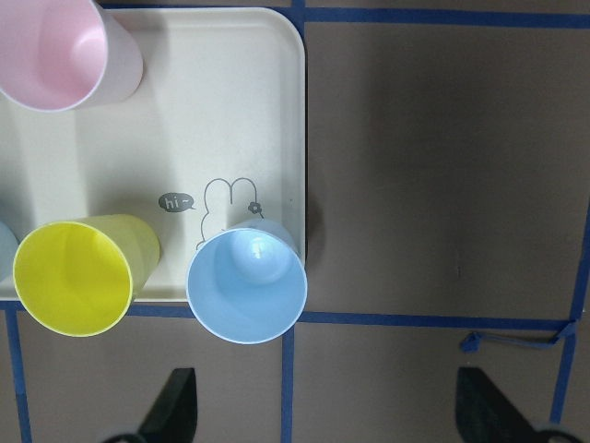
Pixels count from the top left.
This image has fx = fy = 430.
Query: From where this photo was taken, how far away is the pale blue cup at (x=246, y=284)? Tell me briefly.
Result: 341 millimetres, roughly.
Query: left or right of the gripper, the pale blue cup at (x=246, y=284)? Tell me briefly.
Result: Hmm, left.
